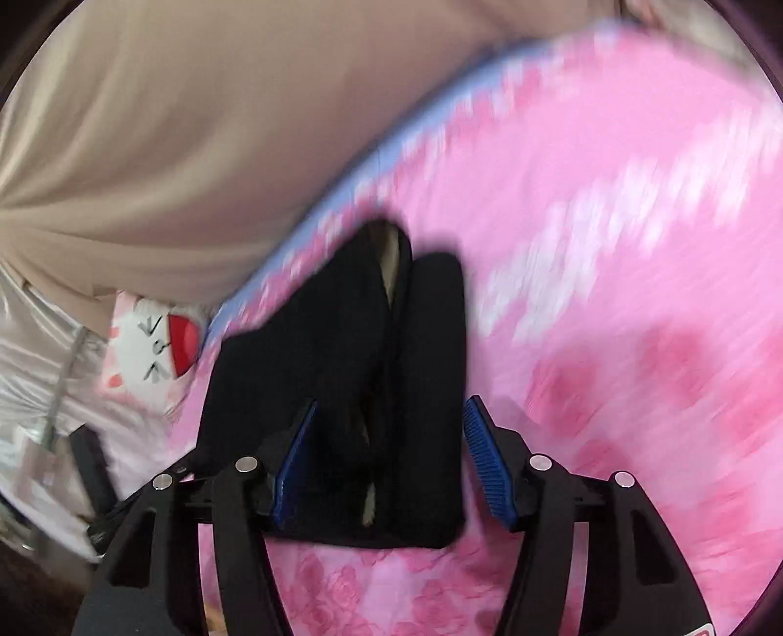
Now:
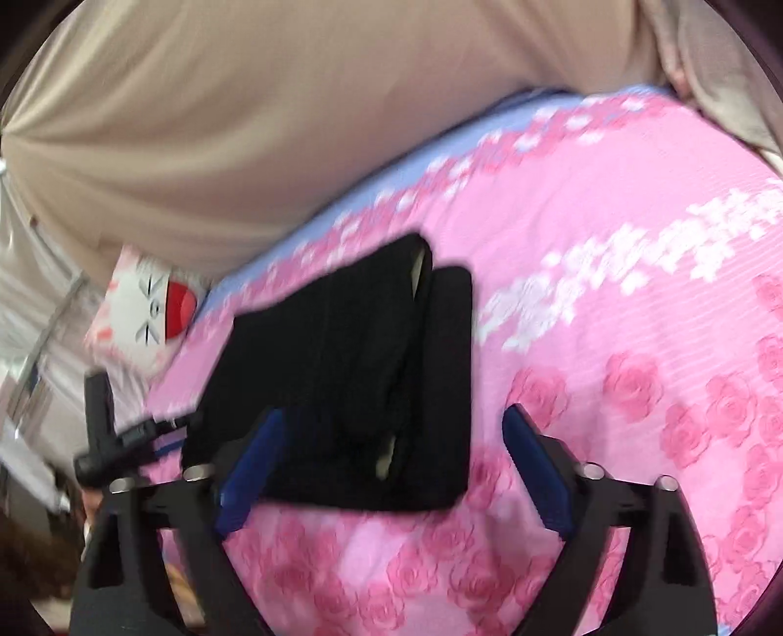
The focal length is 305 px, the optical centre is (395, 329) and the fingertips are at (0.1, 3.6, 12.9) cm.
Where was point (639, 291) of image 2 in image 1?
[666, 237]
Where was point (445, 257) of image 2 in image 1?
[432, 241]
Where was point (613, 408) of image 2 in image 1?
[658, 393]
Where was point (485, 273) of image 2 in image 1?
[480, 249]
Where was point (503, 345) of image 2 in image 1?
[515, 330]
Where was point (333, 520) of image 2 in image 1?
[350, 556]
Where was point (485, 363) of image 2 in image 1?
[496, 355]
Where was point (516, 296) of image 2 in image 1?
[520, 268]
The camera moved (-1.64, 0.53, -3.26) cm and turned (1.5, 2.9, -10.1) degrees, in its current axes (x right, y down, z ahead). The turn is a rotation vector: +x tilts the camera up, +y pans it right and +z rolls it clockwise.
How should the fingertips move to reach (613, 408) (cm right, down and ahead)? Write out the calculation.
Same point in image 1: (658, 393)
Lens distortion: too large to triangulate
Estimated depth ≈ 11.7 cm
Right of the camera ≈ 10.6 cm
Down from the camera ≈ 3.9 cm
From the fingertips = (right, down, depth) - fingertips = (10.6, 3.9, 11.7) - (0.1, 3.6, 12.9) = (10.5, 0.3, -1.2) cm
Between the fingers? no
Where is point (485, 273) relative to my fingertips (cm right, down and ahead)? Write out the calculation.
Same point in image 1: (480, 249)
Lens distortion: small
With the camera's turn undone = (480, 249) rotated by (-1.5, -2.9, 10.1) degrees = (475, 273)
Shift in x = 475 - 485 = -10 px
Pixels from centre = 475 - 395 = 80 px
Depth = (focal length * move right - pixels from centre * move ahead) / shift = (305 * (-1.64) - 80 * (-3.26)) / (-10) = (-500.2 - (-260.8)) / (-10) = -239.4 / (-10) = 23.9 cm
Right of the camera ≈ 7.4 cm
Down from the camera ≈ -4.6 cm
From the fingertips = (right, down, depth) - fingertips = (7.4, -4.6, 23.9) - (0.1, 3.6, 12.9) = (7.3, -8.2, 11.0) cm
Between the fingers? no
